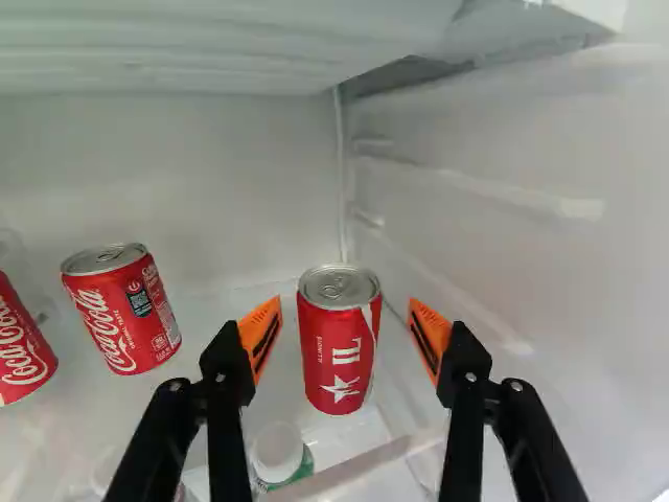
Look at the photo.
Q1. Let me know the depth of the white cap @ (278, 453). Give it in inches.
A1. Estimated at 7.6 in.

Q2. width check, the red can @ (338, 350) vs 1 in: is it wider
Write 1 for yes and 0 for no.
A2. 1

Q3. Determine the length of the red can @ (338, 350). Give it in inches.
A3. Maybe 4.4 in.

